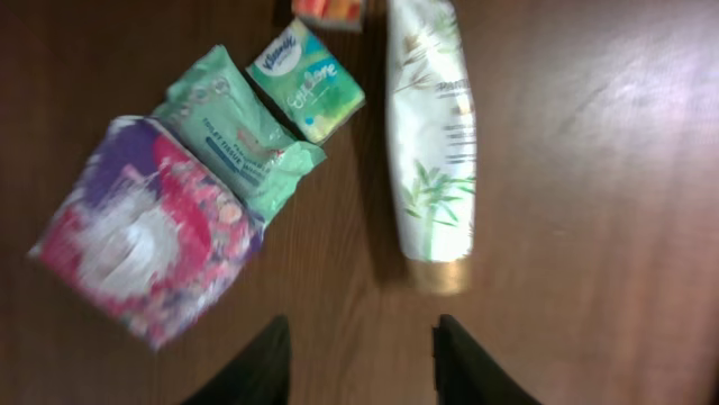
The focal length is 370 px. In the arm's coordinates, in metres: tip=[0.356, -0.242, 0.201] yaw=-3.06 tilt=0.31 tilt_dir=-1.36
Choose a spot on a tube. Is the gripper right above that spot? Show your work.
Tube: at (430, 105)
Spot straight below the gripper: (367, 212)
Error right in the picture ≈ 0.042 m
Error up in the picture ≈ 0.080 m
Picture right, in the arm's axes = (cos(yaw), sin(yaw)) = (cos(-3.06), sin(-3.06)) = (-0.997, -0.082)
Picture up, in the arm's axes = (-sin(yaw), cos(yaw)) = (0.082, -0.997)
Move = error right * picture right + error up * picture up = 0.042 * (-0.997, -0.082) + 0.080 * (0.082, -0.997) = (-0.035, -0.083) m
Target = tip + move = (0.356, -0.242) + (-0.035, -0.083) = (0.321, -0.325) m
Distance to move = sqrt((-0.035)^2 + (-0.083)^2) = 0.090 m
Lined up (within 0.02 m)? 0.090 >= 0.02, so no
